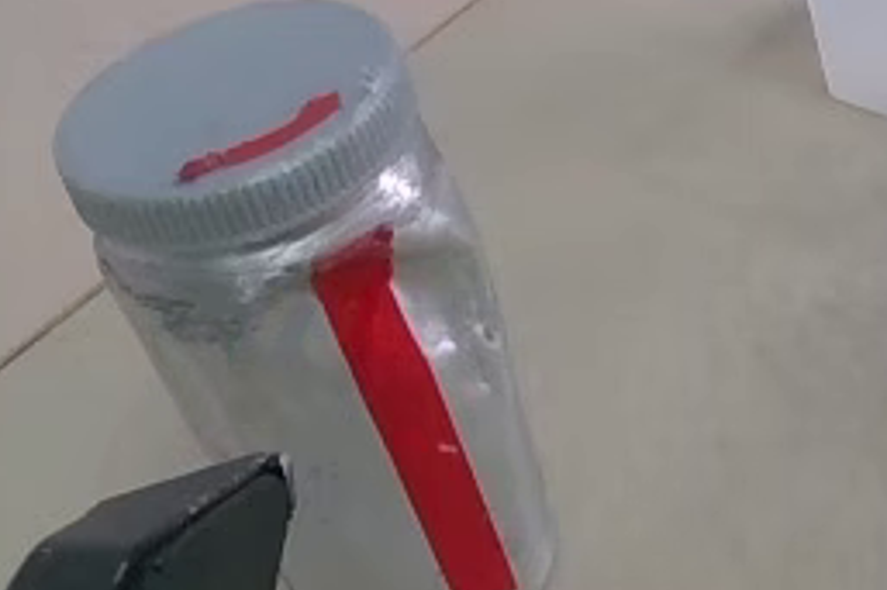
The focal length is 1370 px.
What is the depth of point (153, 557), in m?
0.076
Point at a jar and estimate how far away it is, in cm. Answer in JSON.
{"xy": [264, 198], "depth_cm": 17.6}
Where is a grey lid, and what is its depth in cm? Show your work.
Location: (236, 129)
Edge pixels: (69, 189), (406, 66)
Size in the image = √((406 − 69)² + (189 − 66)²) = 359 px
Physical size ≈ 4.8 cm
Distance = focal length × physical size / size in the image = 1370 × 4.8 / 359 = 18.3 cm
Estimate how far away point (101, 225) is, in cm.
18.3
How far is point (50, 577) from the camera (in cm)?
7.4
